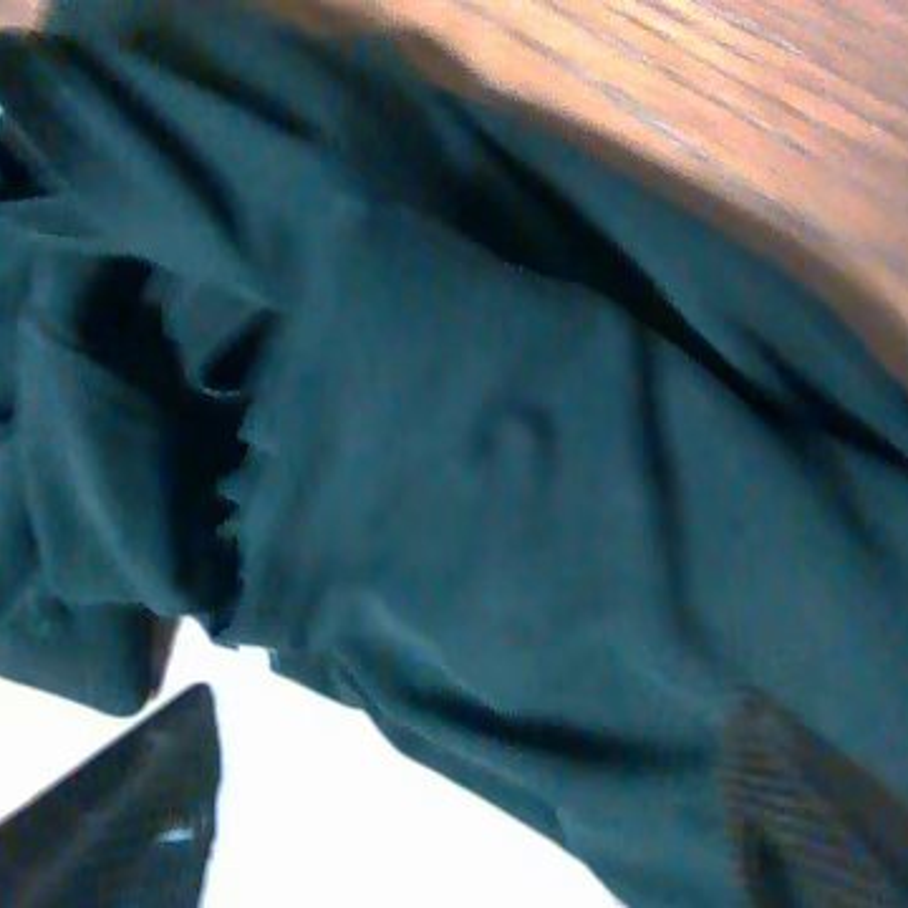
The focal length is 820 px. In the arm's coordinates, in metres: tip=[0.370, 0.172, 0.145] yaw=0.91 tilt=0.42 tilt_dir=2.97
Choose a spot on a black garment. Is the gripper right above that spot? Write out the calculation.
Black garment: at (568, 500)
Where the gripper would land: (576, 551)
Offset right in the picture ≈ -0.003 m
Offset up in the picture ≈ 0.013 m
Picture right, in the arm's axes = (cos(yaw), sin(yaw)) = (cos(0.91), sin(0.91)) = (0.614, 0.790)
Picture up, in the arm's axes = (-sin(yaw), cos(yaw)) = (-0.790, 0.614)
Move = offset right × picture right + offset up × picture up = -0.003 × (0.614, 0.790) + 0.013 × (-0.790, 0.614) = (-0.012, 0.006) m
Goal = tip + move = (0.370, 0.172) + (-0.012, 0.006) = (0.358, 0.178) m
Length of the move = √((-0.012)² + 0.006²) = 0.013 m
Lined up (within 0.02 m)? 0.013 < 0.02, so yes
